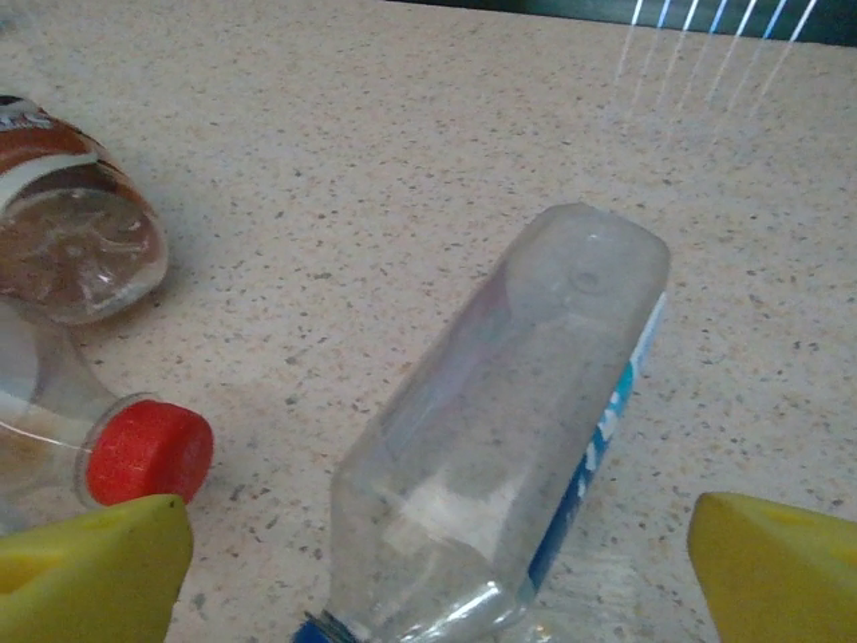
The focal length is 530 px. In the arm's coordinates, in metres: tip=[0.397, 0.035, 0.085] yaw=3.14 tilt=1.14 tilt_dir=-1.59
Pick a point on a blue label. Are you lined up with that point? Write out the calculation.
Blue label: at (579, 485)
Where the gripper would land if lowered straight down: (433, 566)
Offset right in the picture ~ 0.034 m
Offset up in the picture ~ 0.017 m
Picture right, in the arm's axes = (cos(yaw), sin(yaw)) = (cos(3.14), sin(3.14)) = (-1.000, 0.002)
Picture up, in the arm's axes = (-sin(yaw), cos(yaw)) = (-0.002, -1.000)
Move = offset right * picture right + offset up * picture up = 0.034 * (-1.000, 0.002) + 0.017 * (-0.002, -1.000) = (-0.034, -0.017) m
New position = tip + move = (0.397, 0.035) + (-0.034, -0.017) = (0.363, 0.018) m
Distance to move = sqrt((-0.034)**2 + (-0.017)**2) = 0.038 m
Lined up (within 0.02 m)? 0.038 >= 0.02, so no
